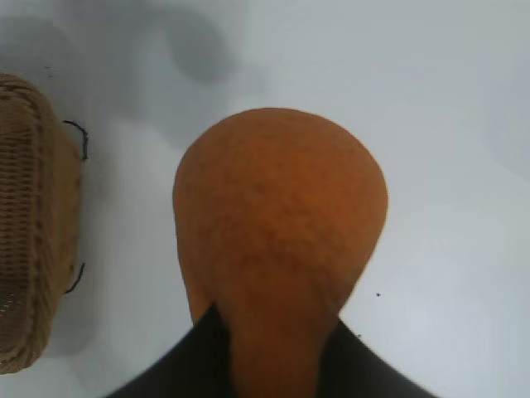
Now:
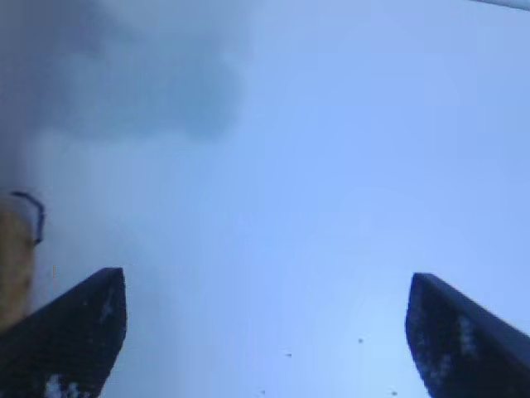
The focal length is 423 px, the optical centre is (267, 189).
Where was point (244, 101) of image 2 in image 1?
[238, 44]
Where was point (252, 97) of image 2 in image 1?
[244, 40]
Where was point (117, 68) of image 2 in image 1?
[137, 22]
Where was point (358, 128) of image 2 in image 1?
[334, 63]
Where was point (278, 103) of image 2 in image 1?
[266, 44]
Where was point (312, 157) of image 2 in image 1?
[295, 89]
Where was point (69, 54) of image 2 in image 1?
[101, 12]
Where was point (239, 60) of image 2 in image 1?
[233, 10]
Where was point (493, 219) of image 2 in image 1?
[456, 140]
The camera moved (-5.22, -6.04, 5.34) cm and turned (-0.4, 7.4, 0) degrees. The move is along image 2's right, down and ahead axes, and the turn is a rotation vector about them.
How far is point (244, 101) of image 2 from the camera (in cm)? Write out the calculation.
In image 1: (238, 44)
Lens distortion: small
Corrected for the turn = (238, 44) rotated by (0.4, -7.4, 0) degrees = (182, 38)
Shift in y = 38 - 101 = -63 px
Pixels from centre = 38 - 189 = -151 px
Depth = (focal length * move down - pixels from centre * move ahead) / shift = (423 * (-6.04) - (-151) * 5.34) / (-63) = (-2554.92 - (-806.34)) / (-63) = -1748.58 / (-63) = 27.8 cm
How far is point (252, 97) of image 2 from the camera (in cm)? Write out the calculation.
In image 1: (244, 40)
Lens distortion: small
Corrected for the turn = (244, 40) rotated by (0.4, -7.4, 0) degrees = (188, 34)
Shift in x = 188 - 252 = -64 px
Pixels from centre = 188 - 267 = -79 px
Depth = (focal length * move right - pixels from centre * move ahead) / shift = (423 * (-5.22) - (-79) * 5.34) / (-64) = (-2208.06 - (-421.86)) / (-64) = -1786.2 / (-64) = 27.9 cm
